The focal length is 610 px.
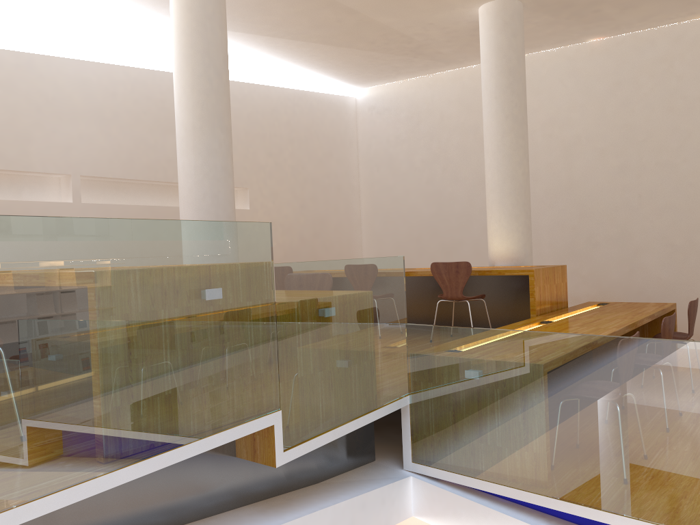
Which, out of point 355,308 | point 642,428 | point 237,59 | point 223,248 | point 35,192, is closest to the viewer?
point 223,248

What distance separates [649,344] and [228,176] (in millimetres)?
3240

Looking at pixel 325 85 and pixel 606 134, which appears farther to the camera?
pixel 325 85

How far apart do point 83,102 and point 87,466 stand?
15.9 feet

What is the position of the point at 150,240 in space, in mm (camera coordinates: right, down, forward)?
(-647, -72, 1969)

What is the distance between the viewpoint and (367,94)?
8957 mm

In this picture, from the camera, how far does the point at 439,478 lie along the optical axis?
324 centimetres

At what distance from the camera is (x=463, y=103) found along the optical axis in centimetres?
800

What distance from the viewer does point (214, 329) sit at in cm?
219

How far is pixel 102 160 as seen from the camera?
5892 millimetres

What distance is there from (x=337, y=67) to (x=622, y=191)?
12.5 feet

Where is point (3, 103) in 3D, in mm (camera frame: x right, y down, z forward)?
(-2974, -1363, 5197)

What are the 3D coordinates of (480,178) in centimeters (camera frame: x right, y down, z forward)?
(170, -109, 789)

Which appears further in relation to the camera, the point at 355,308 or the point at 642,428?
the point at 355,308

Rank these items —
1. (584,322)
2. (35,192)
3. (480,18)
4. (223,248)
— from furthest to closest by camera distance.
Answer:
(480,18), (35,192), (584,322), (223,248)

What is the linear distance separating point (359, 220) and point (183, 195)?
4.70 m

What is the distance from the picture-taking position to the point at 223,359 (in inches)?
87.4

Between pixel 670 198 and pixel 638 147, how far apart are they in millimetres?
661

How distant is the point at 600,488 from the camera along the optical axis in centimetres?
266

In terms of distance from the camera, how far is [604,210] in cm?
694

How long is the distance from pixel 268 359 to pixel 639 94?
5.94 m

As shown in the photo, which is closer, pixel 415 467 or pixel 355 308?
pixel 355 308

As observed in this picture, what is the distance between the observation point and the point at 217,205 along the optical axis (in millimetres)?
4599
